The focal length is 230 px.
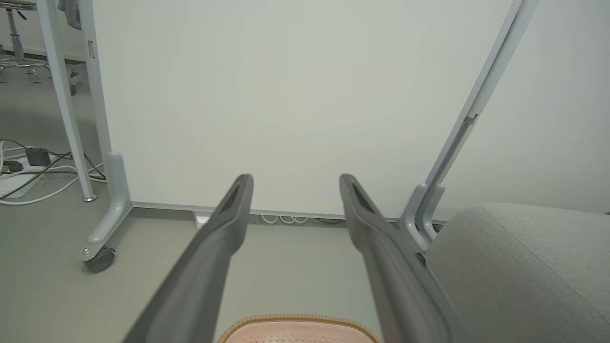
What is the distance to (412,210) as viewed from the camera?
869 mm

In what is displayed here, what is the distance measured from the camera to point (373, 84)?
0.62 meters

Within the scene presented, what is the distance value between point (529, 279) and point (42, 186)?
138.5 cm

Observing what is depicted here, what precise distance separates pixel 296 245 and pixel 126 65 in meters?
0.68

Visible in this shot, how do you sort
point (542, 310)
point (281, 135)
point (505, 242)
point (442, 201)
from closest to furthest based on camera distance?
1. point (542, 310)
2. point (505, 242)
3. point (281, 135)
4. point (442, 201)

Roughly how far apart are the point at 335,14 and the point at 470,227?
0.60 m

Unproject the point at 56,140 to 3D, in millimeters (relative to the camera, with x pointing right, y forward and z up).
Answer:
(-1118, 1008, 108)

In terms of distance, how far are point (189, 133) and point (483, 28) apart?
32.47 inches

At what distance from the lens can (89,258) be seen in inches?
20.81

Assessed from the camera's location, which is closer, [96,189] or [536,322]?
[536,322]

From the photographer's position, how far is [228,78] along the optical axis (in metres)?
0.57

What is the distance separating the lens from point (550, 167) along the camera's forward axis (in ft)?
2.89

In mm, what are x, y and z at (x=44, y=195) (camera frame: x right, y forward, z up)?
(-865, 738, -102)

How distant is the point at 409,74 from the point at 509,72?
327 mm

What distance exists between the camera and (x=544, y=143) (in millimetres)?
814

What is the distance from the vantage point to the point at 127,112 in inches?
22.42

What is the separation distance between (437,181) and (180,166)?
850mm

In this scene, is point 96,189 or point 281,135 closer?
point 281,135

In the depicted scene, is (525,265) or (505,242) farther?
(505,242)

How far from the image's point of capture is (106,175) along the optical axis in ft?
2.06

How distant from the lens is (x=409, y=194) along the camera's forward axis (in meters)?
0.84

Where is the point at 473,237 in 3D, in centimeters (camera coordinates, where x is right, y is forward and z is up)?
(39.6, 53.0, -16.9)

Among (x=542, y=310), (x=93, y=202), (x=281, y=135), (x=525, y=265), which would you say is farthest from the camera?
(x=93, y=202)
